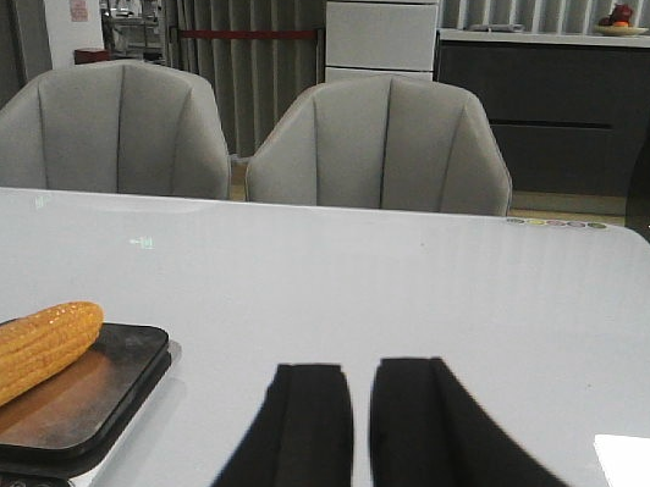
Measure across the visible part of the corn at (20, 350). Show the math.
Real span ≈ 4.3 cm
Endpoints: (6, 323), (38, 382)
Span in pixels = √((38 − 6)² + (382 − 323)²) = 67 px
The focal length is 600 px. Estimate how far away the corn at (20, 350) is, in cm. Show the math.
Distance = focal length × real span / span in pixels = 600 × 4.3 / 67 = 38.5 cm
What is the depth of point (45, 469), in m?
0.34
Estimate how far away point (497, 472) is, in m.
0.09
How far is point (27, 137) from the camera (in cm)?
115.3
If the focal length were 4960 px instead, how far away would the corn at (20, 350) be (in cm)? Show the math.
Distance = focal length × real span / span in pixels = 4960 × 4.3 / 67 = 318.3 cm
